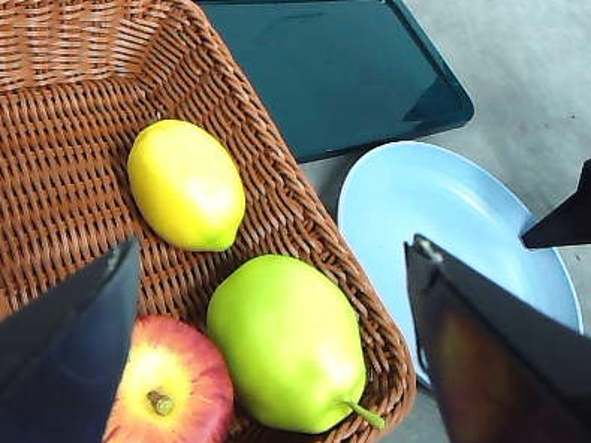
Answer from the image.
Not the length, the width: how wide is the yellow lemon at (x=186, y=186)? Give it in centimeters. 6.0 cm
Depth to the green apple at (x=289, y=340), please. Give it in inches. 11.9 in
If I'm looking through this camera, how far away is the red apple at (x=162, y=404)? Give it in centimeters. 26.6 cm
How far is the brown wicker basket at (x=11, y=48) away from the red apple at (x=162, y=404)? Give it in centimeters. 22.5 cm
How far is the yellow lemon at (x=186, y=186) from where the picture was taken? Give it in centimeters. 34.9 cm
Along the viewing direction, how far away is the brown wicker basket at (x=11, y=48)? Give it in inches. 15.4 in
